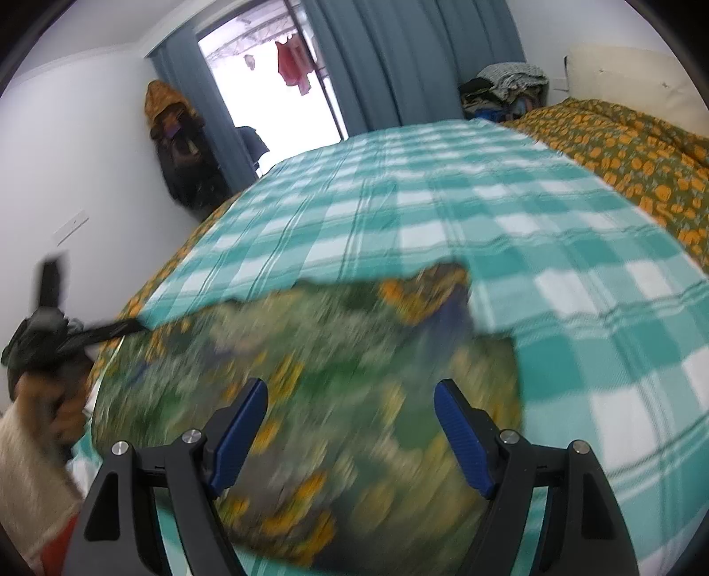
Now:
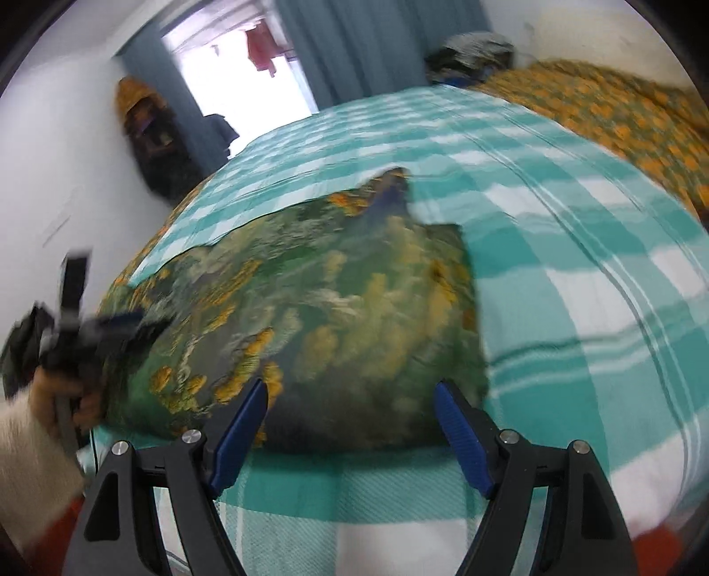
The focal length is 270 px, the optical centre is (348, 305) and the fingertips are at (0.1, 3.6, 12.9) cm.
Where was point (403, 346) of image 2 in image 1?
[456, 508]
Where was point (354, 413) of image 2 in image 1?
[401, 559]
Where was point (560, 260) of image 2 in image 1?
[604, 381]
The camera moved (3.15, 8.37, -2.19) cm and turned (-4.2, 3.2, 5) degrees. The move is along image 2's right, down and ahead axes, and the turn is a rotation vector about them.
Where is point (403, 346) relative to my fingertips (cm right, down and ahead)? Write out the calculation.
In image 1: (456, 508)
Lens distortion: too large to triangulate
Estimated depth ≈ 14.9 cm
Right of the camera = (x - centre x) * depth / focal length = (403 - 348) * 14.9 / 270 = 3.0 cm
Down from the camera = (y - centre y) * depth / focal length = (346 - 305) * 14.9 / 270 = 2.3 cm
From the fingertips = (right, down, depth) - fingertips = (3.0, 2.3, 14.9) - (0.1, 3.6, 12.9) = (2.9, -1.3, 2.0) cm
Is that point where the fingertips would close? no
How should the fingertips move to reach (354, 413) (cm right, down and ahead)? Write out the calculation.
In image 1: (401, 559)
Lens distortion: too large to triangulate
Estimated depth ≈ 13.8 cm
Right of the camera ≈ 0.3 cm
Down from the camera ≈ 5.8 cm
From the fingertips = (right, down, depth) - fingertips = (0.3, 5.8, 13.8) - (0.1, 3.6, 12.9) = (0.2, 2.2, 0.9) cm
Is that point where the fingertips would close? no
